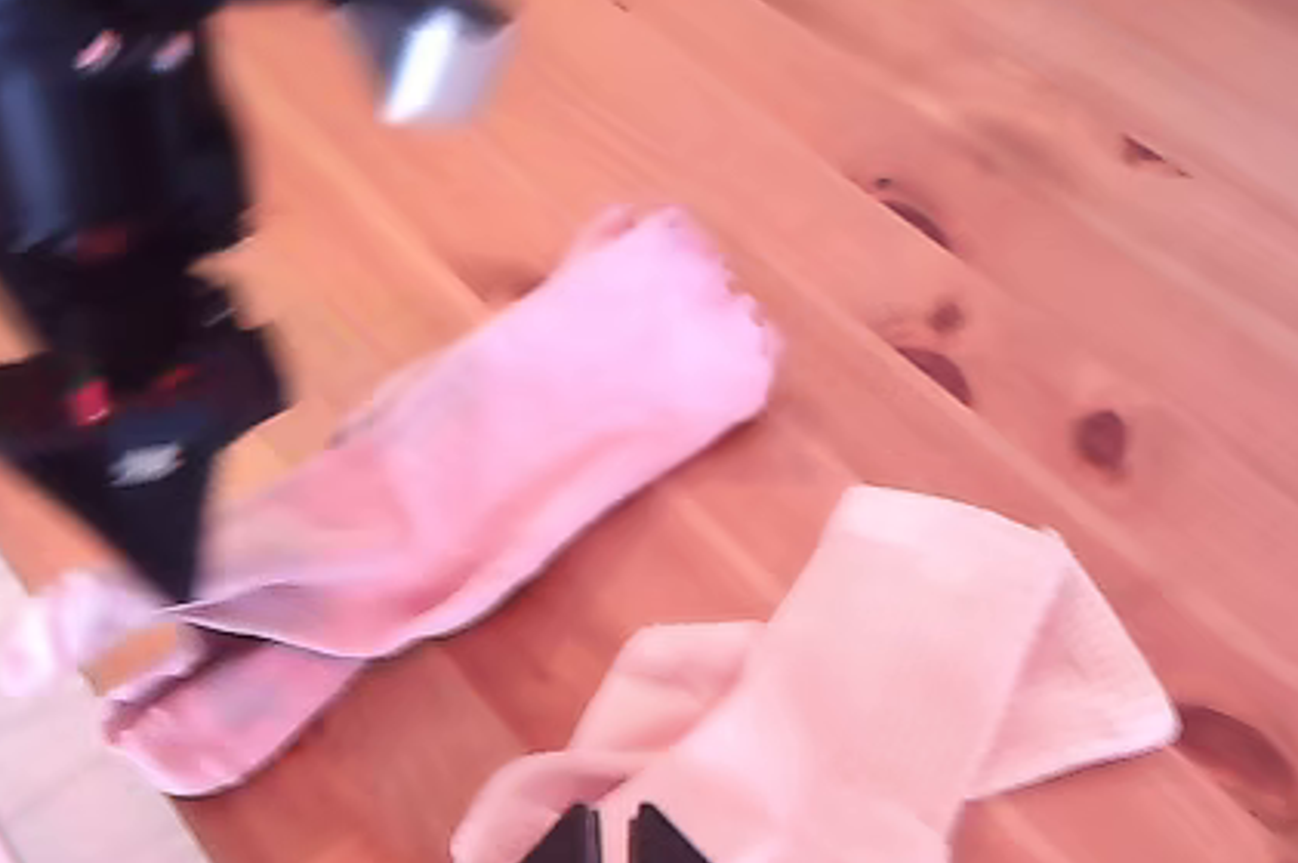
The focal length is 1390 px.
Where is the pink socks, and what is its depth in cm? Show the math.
Pixel: (507, 439)
Opposite edges: (105, 712), (739, 289)
Apparent span = √((739 − 105)² + (712 − 289)²) = 762 px
Actual span ≈ 24.2 cm
Depth = focal length × actual span / apparent span = 1390 × 24.2 / 762 = 44.1 cm
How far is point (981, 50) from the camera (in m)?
0.553
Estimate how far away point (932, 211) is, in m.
0.506
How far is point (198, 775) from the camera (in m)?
0.388
